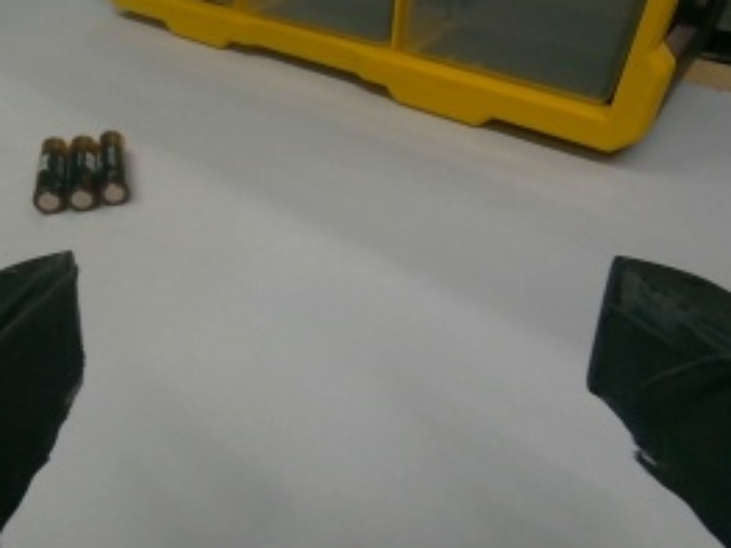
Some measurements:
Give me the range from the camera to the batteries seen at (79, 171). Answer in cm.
It's roughly 26.8 centimeters from the lens.

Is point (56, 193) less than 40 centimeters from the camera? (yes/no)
Yes

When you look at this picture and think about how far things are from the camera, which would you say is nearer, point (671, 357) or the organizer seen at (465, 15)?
Point (671, 357).

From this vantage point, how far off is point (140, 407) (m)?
0.193 meters.

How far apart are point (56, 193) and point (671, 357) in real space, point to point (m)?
Roughly 0.253 meters in a straight line.

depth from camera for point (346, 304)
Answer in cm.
Roughly 23.7 centimeters from the viewpoint.

